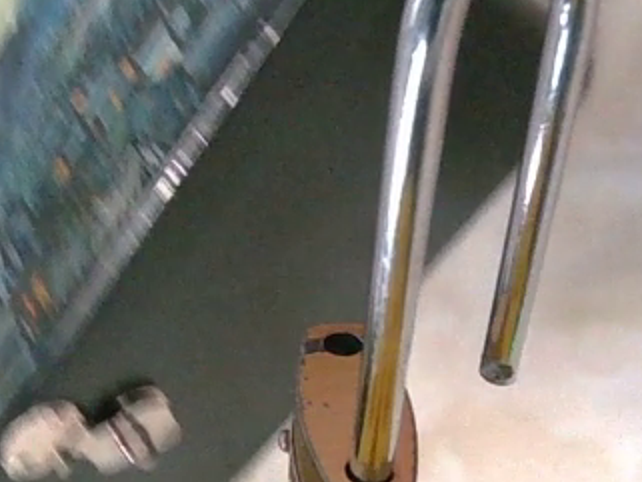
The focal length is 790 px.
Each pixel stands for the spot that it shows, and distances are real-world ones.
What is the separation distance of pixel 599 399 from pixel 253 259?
0.077 meters

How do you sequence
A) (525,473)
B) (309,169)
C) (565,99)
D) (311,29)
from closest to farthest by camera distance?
(565,99) → (311,29) → (309,169) → (525,473)

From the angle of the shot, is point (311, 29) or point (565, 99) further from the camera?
point (311, 29)

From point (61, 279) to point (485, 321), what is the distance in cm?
9.4

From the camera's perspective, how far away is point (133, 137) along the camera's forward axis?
0.136m

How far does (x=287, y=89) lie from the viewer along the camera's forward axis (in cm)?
12.4

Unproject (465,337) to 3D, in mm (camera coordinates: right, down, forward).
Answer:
(34, 23, 185)

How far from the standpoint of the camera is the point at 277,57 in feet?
0.391

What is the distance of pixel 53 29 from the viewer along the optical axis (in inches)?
6.27

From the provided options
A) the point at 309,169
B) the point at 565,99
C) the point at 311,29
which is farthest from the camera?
the point at 309,169

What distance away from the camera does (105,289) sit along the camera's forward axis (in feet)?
0.446

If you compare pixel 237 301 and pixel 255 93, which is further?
pixel 237 301

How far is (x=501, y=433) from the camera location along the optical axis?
6.88 inches

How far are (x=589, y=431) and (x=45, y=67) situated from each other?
13.4cm

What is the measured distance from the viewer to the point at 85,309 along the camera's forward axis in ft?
0.454

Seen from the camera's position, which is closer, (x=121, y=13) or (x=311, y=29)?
(x=311, y=29)

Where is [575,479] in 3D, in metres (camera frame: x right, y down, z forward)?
(0.053, 0.050, 0.162)

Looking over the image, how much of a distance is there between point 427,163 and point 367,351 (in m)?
0.020

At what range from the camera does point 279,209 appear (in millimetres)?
143

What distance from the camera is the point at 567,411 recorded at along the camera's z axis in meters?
0.165

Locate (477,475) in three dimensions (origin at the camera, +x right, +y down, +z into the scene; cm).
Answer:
(3.6, 5.4, 17.8)

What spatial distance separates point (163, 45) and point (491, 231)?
0.290 ft

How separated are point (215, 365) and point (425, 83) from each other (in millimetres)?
116
